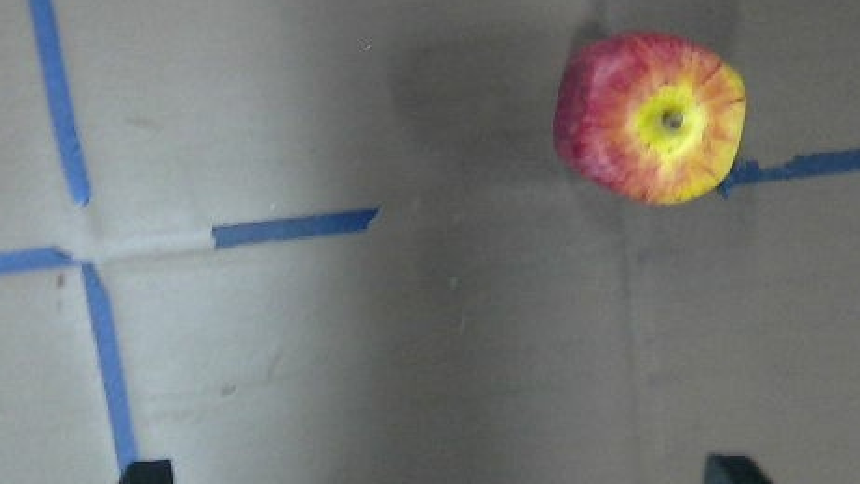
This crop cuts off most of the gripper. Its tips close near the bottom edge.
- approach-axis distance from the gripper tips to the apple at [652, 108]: 6.2 in.
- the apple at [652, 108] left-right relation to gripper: Right.
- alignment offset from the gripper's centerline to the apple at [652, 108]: 3.4 in to the right / 2.3 in up.
